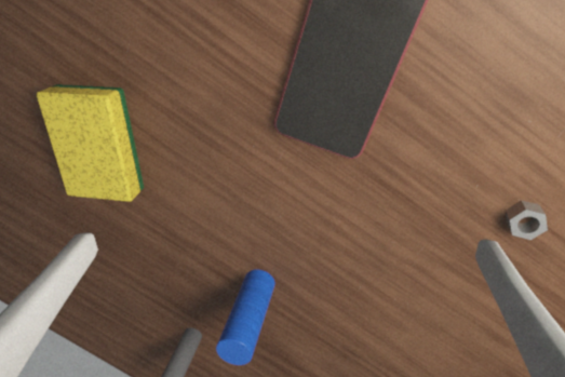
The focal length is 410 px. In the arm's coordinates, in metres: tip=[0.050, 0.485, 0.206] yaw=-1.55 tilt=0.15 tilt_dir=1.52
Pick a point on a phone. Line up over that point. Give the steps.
Phone: at (353, 40)
Going straight down, the gripper lands at: (350, 44)
Offset right in the image ≈ 0.003 m
Offset up in the image ≈ 0.003 m
Image right, in the arm's axes = (cos(yaw), sin(yaw)) = (cos(-1.55), sin(-1.55)) = (0.021, -1.000)
Image up, in the arm's axes = (-sin(yaw), cos(yaw)) = (1.000, 0.021)
Move = offset right · image right + offset up · image up = 0.003 · (0.021, -1.000) + 0.003 · (1.000, 0.021) = (0.003, -0.003) m
New position = tip + move = (0.050, 0.485) + (0.003, -0.003) = (0.053, 0.482) m
Length of the move = √(0.003² + (-0.003)²) = 0.004 m
Lined up already (within 0.02 m)? 0.004 < 0.02, so yes
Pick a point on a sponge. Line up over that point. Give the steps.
Sponge: at (92, 140)
Going straight down, the gripper lands at: (350, 44)
Offset right in the image ≈ -0.212 m
Offset up in the image ≈ -0.088 m
Image right, in the arm's axes = (cos(yaw), sin(yaw)) = (cos(-1.55), sin(-1.55)) = (0.021, -1.000)
Image up, in the arm's axes = (-sin(yaw), cos(yaw)) = (1.000, 0.021)
Move = offset right · image right + offset up · image up = -0.212 · (0.021, -1.000) + (-0.088) · (1.000, 0.021) = (-0.092, 0.210) m
New position = tip + move = (0.050, 0.485) + (-0.092, 0.210) = (-0.042, 0.695) m
Length of the move = √((-0.092)² + 0.210²) = 0.229 m
Lined up already (within 0.02 m)? 0.229 ≥ 0.02, so no
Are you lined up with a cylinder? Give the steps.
Cylinder: at (245, 319)
Going straight down, the gripper lands at: (350, 44)
Offset right in the image ≈ -0.075 m
Offset up in the image ≈ -0.230 m
Image right, in the arm's axes = (cos(yaw), sin(yaw)) = (cos(-1.55), sin(-1.55)) = (0.021, -1.000)
Image up, in the arm's axes = (-sin(yaw), cos(yaw)) = (1.000, 0.021)
Move = offset right · image right + offset up · image up = -0.075 · (0.021, -1.000) + (-0.230) · (1.000, 0.021) = (-0.232, 0.070) m
New position = tip + move = (0.050, 0.485) + (-0.232, 0.070) = (-0.182, 0.555) m
Length of the move = √((-0.232)² + 0.070²) = 0.242 m
Lined up (within 0.02 m)? 0.242 ≥ 0.02, so no
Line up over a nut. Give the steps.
Nut: at (529, 226)
Going straight down, the gripper lands at: (350, 44)
Offset right in the image ≈ 0.153 m
Offset up in the image ≈ -0.140 m
Image right, in the arm's axes = (cos(yaw), sin(yaw)) = (cos(-1.55), sin(-1.55)) = (0.021, -1.000)
Image up, in the arm's axes = (-sin(yaw), cos(yaw)) = (1.000, 0.021)
Move = offset right · image right + offset up · image up = 0.153 · (0.021, -1.000) + (-0.140) · (1.000, 0.021) = (-0.137, -0.156) m
New position = tip + move = (0.050, 0.485) + (-0.137, -0.156) = (-0.087, 0.329) m
Length of the move = √((-0.137)² + (-0.156)²) = 0.208 m
Lined up already (within 0.02 m)? 0.208 ≥ 0.02, so no
